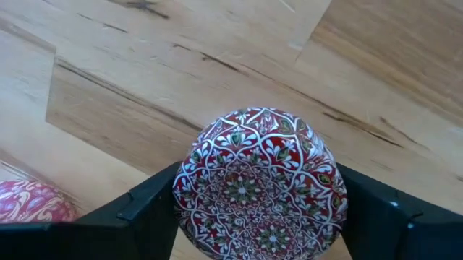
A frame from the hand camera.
The depth at the patterned holder at (261, 183) is 0.077 meters.
